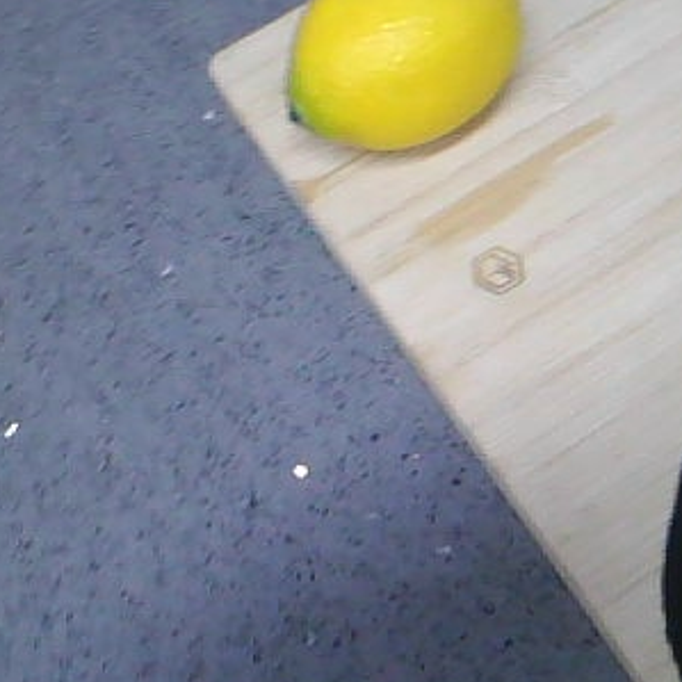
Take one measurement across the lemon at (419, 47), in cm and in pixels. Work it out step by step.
Actual size ≈ 7.0 cm
Edges: (307, 9), (508, 77)
Size in the image = √((508 - 307)² + (77 - 9)²) = 212 px
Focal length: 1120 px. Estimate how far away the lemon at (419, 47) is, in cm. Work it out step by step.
Distance from the camera = focal length × actual size / size in the image = 1120 × 7.0 / 212 = 37.0 cm
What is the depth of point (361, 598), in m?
0.34
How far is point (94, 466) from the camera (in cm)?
37.2
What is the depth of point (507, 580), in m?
0.34
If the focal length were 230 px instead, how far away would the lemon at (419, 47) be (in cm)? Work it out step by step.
Distance from the camera = focal length × actual size / size in the image = 230 × 7.0 / 212 = 7.6 cm
